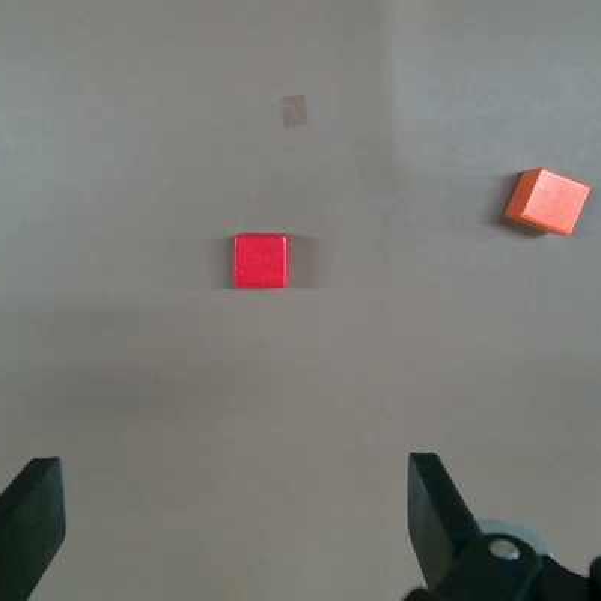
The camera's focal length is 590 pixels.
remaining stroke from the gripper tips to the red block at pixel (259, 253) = 39.0 cm.
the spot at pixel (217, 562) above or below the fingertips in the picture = Below.
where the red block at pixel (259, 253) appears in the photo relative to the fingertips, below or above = Above.
